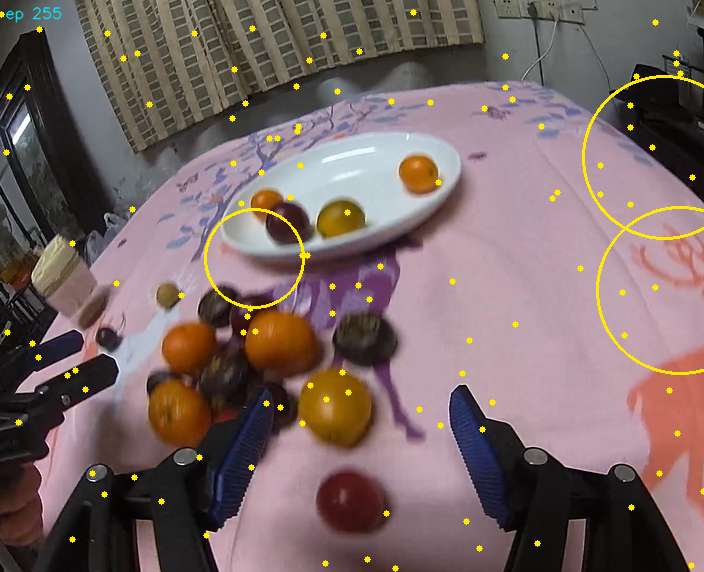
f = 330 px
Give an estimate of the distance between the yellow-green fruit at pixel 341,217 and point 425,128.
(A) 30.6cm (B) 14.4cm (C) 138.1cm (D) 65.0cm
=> (A) 30.6cm
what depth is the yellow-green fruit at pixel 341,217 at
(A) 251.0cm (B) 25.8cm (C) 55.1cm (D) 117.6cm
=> (B) 25.8cm
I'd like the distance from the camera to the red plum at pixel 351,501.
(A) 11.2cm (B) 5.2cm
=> (A) 11.2cm
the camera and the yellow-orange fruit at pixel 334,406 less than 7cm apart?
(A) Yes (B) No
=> (B) No
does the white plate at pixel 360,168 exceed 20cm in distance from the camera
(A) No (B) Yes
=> (B) Yes
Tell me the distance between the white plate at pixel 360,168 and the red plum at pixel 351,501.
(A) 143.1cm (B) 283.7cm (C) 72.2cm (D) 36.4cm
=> (D) 36.4cm
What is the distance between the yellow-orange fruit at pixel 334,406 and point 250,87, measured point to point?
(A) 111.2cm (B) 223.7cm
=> (A) 111.2cm
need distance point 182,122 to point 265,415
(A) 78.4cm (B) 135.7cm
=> (B) 135.7cm
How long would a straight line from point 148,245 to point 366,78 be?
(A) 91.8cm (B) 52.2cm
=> (A) 91.8cm
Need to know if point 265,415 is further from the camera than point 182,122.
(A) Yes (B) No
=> (B) No
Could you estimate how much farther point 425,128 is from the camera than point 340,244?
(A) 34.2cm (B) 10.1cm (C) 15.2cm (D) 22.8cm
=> (D) 22.8cm
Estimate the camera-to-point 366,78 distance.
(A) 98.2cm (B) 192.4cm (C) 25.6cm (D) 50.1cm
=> (A) 98.2cm
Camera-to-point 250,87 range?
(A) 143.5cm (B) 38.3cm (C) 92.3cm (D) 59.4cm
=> (C) 92.3cm
